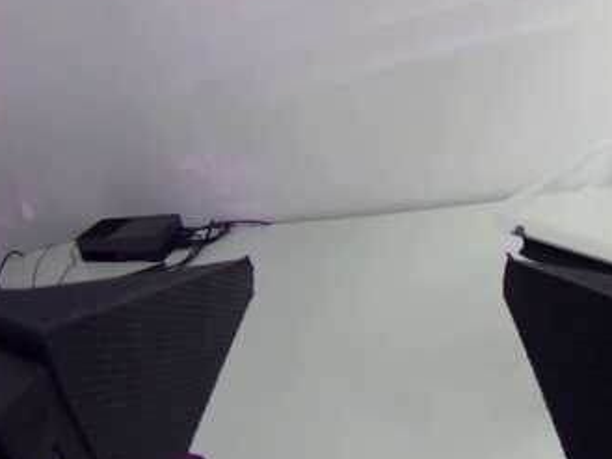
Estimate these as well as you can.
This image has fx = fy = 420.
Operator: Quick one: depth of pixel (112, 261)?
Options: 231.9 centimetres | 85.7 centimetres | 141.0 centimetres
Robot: 85.7 centimetres
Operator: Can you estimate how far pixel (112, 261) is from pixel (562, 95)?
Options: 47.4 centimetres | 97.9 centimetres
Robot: 97.9 centimetres
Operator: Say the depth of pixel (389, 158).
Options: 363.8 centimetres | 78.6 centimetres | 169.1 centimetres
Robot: 78.6 centimetres
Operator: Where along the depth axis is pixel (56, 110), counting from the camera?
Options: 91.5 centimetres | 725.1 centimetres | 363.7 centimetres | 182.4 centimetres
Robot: 91.5 centimetres
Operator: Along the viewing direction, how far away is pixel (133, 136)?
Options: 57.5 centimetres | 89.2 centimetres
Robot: 89.2 centimetres
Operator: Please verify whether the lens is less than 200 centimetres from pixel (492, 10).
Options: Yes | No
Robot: Yes
